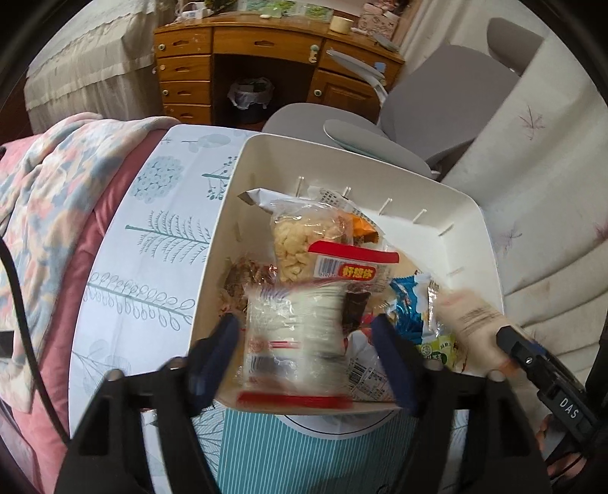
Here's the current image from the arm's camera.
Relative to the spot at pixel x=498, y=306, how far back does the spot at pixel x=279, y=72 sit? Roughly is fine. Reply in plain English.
0.91 meters.

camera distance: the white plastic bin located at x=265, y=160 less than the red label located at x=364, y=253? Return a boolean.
False

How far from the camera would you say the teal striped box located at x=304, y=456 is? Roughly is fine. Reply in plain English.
Estimated at 0.18 meters.

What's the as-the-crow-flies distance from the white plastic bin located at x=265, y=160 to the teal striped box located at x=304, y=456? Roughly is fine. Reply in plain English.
Somewhere around 0.33 meters.

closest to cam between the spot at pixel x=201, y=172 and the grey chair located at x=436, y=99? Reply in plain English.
The spot at pixel x=201, y=172.

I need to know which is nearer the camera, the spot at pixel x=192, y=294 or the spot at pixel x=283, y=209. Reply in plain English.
the spot at pixel x=283, y=209

